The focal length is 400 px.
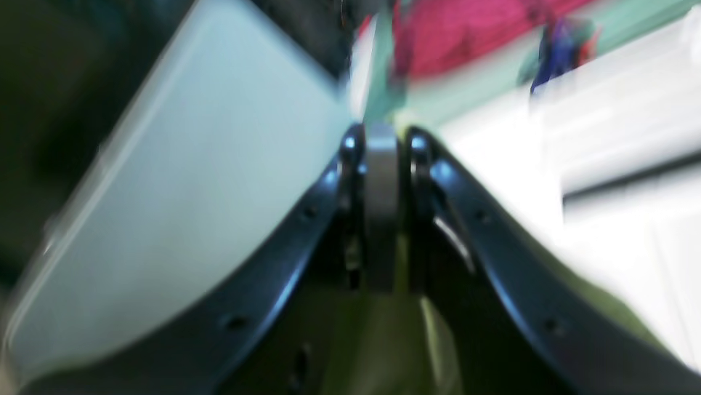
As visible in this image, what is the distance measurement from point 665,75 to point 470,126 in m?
0.34

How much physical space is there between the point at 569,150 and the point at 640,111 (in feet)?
0.36

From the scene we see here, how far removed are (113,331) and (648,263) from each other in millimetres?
762

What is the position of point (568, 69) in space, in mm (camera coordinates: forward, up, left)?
(657, 226, -386)

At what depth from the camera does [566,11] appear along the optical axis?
0.71 meters

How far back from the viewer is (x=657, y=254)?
432 mm

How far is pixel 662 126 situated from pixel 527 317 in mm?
606

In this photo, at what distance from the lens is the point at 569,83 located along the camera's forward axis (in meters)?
0.65

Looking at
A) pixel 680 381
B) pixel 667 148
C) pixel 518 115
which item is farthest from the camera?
pixel 518 115

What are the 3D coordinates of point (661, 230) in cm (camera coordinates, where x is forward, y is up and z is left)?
(44.1, -4.0, -37.4)

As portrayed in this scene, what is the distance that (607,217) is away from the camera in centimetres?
49.6

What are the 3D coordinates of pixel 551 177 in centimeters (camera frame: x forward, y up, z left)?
(58.8, 3.0, -31.4)

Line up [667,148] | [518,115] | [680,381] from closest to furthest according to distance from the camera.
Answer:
1. [680,381]
2. [667,148]
3. [518,115]

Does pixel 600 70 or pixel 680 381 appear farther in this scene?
pixel 600 70

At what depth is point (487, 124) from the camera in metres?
0.75

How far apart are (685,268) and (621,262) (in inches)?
2.58

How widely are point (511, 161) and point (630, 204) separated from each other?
0.694ft

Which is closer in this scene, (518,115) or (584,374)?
(584,374)

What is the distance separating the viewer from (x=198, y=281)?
740 millimetres

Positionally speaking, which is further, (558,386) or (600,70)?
(600,70)

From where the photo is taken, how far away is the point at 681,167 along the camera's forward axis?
0.46 metres

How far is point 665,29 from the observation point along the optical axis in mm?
561

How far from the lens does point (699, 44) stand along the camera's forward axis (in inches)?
19.97
